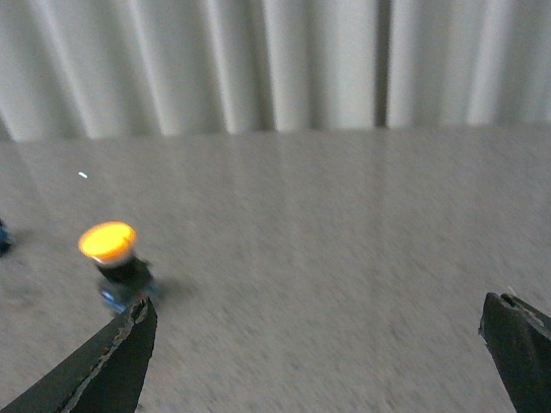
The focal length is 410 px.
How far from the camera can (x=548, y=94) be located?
602 millimetres

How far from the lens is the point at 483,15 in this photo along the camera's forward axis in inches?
21.88

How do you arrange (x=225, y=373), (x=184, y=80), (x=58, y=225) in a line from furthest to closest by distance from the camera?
(x=184, y=80)
(x=58, y=225)
(x=225, y=373)

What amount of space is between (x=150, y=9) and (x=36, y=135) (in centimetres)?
31.4

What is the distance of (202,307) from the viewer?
1.082 ft

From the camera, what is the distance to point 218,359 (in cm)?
28.5

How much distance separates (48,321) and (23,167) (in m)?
0.371

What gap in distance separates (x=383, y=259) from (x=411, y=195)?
0.121 meters

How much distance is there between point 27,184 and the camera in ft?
1.837

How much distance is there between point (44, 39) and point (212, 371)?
62.5 centimetres

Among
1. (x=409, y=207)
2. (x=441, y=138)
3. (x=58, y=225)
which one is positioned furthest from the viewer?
(x=441, y=138)

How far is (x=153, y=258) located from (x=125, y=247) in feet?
0.358

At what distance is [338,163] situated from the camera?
0.531m

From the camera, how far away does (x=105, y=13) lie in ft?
2.033

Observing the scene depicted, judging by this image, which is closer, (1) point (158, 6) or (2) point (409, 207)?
(2) point (409, 207)

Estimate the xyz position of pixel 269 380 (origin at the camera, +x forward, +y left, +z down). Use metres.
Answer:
(0.268, 0.004, 0.117)

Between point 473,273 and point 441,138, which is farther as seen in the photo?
point 441,138

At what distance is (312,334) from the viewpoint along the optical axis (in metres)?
0.298

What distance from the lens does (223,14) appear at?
58.3cm

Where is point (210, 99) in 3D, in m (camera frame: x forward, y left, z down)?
(0.689, 0.110, -0.181)

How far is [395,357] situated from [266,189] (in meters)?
0.267

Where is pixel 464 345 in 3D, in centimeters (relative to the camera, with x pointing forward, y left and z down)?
(27.9, -13.2, 9.7)

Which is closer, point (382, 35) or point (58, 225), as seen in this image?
point (58, 225)
